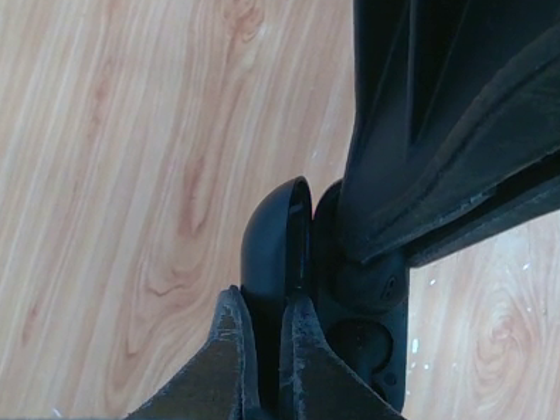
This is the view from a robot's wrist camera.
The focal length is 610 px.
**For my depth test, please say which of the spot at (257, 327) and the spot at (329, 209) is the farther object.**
the spot at (329, 209)

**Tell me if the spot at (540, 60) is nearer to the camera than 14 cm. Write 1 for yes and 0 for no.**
1

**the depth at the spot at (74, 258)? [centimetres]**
about 38.3 cm

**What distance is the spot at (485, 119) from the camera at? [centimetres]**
about 7.8 cm

